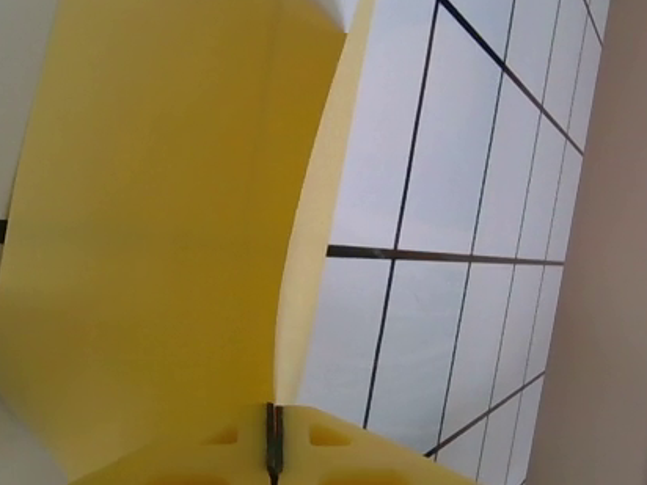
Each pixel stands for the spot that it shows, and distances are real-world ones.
### how far the point at <138, 149> from the point at <106, 440>
It comes to 60 mm.

### Need depth of the point at <106, 440> from the camera.
Approximately 127 mm.

### What's the 3D distance the point at <644, 190> to the point at <506, 102>?
~364 mm

### depth of the point at <644, 190>
Roughly 631 mm from the viewpoint.

### What's the depth to the point at <138, 149>?
Looks like 120 mm.

### Farther one, the point at <149, 41> or the point at <506, 102>?
The point at <506, 102> is the farther one.

### Camera-to-point at <143, 223> range?
The camera is 125 mm from the point at <143, 223>.

### How far back from the lens is the point at <357, 157>?
Maybe 202 mm.

